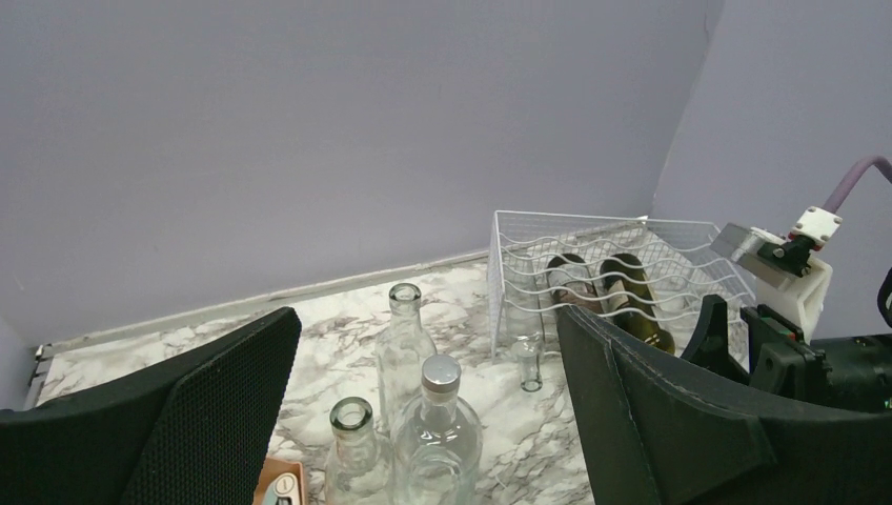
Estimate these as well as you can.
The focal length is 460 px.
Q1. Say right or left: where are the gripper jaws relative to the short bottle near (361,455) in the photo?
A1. right

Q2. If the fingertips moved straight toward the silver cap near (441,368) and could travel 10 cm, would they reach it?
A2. no

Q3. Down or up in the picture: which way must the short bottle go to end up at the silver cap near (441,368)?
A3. up

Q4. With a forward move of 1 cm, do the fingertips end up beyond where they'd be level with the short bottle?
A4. no

